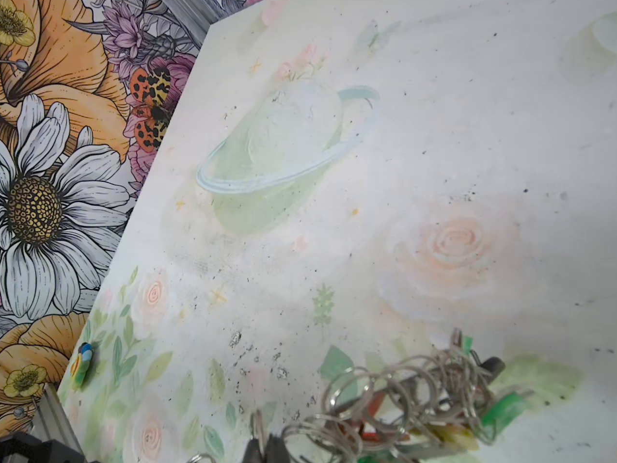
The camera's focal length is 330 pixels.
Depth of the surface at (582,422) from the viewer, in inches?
7.1 in, roughly.

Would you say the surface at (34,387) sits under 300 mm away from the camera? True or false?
false

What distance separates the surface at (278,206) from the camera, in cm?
36.5 cm, roughly.

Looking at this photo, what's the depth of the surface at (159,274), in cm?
The surface at (159,274) sits about 44.6 cm away.

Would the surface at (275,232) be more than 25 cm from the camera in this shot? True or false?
true

